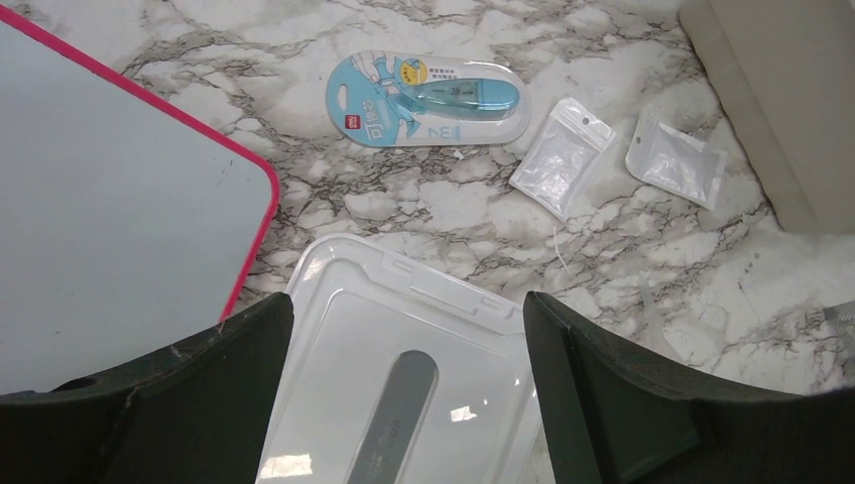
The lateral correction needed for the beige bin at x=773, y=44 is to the right.
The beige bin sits 33.9 cm from the camera.
